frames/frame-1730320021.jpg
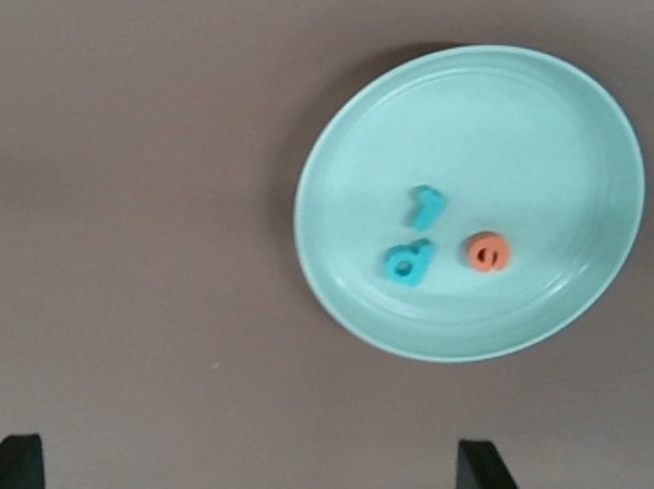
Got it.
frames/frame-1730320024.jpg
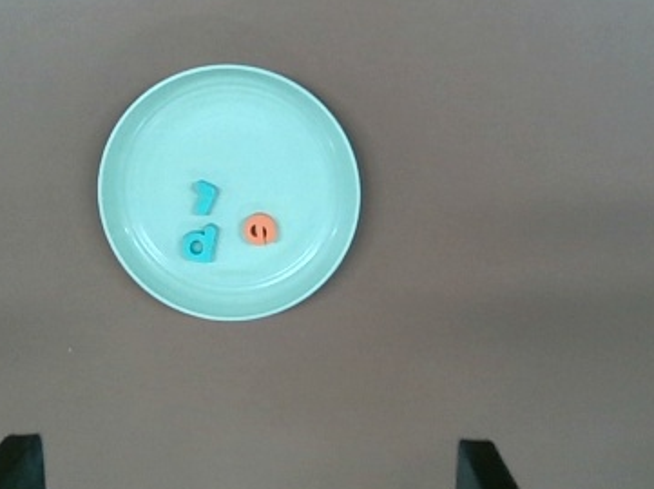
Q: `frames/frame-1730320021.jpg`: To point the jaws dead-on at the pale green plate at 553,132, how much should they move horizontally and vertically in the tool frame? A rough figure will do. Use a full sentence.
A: In its own frame, the gripper should go toward the pale green plate at 553,132 by 16 centimetres to the right and 7 centimetres up.
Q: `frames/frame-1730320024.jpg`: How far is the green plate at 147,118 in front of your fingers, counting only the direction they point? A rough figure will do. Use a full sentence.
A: For the fingertips to be even with the green plate at 147,118, the arm must advance 38 centimetres.
